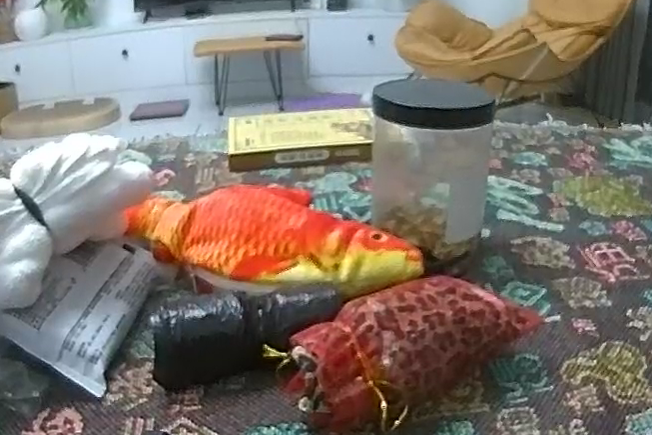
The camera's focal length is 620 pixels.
- Given the black roll, is the red drawstring pouch left or right of it in the image?
- Right
- The yellow flat box at column 297, row 137 is where the white bundled towel at column 17, row 227 has to end up. Which way does it move, left or right?
- Right
- Taking the orange fish plush as the reference point, is the red drawstring pouch to the right or to the left in the picture?
- Right
- I need to know whether the red drawstring pouch is too wide for fingers that open to 4.2 cm. Is it? Reply YES or NO.
- YES
- Find the black lid in the image. Is the white bundled towel at column 17, row 227 to the right or left of it?
- Left
- The red drawstring pouch doesn't move. Which direction in the frame, up or down, does the black lid have to travel to reach it?
- Down
